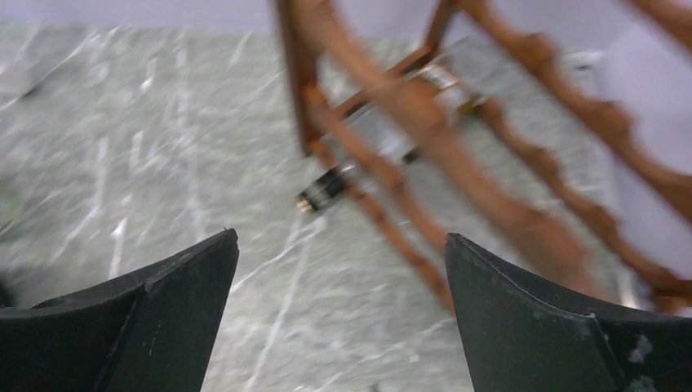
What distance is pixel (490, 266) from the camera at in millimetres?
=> 101
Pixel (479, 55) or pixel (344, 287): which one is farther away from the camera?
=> pixel (479, 55)
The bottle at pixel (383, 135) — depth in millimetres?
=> 466
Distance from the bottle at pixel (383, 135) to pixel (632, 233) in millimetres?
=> 349
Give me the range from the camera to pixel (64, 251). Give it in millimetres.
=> 398
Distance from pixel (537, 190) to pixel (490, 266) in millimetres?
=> 414
